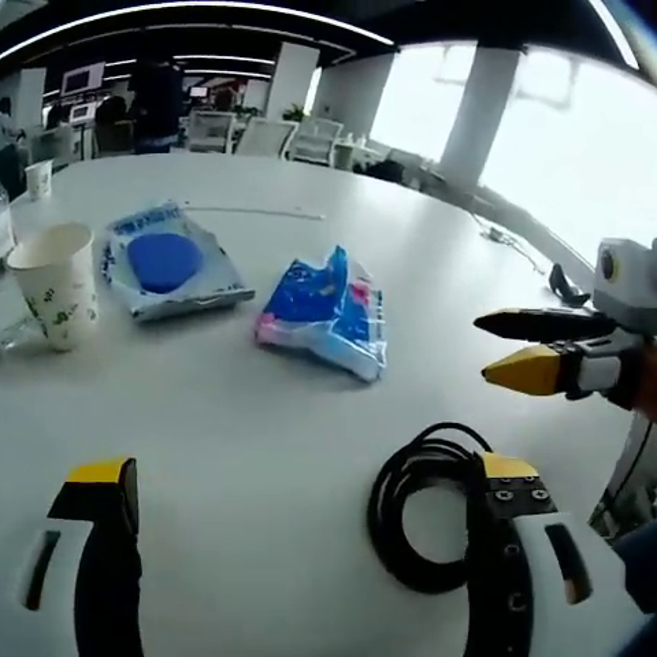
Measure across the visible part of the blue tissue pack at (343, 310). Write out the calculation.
True size ≈ 11.2 cm
Edges: (277, 286), (383, 325)
Apparent size = √((383 − 277)² + (325 − 286)²) = 113 px
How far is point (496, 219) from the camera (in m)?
1.775
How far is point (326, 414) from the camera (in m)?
0.193
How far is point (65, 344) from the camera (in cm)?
17.2
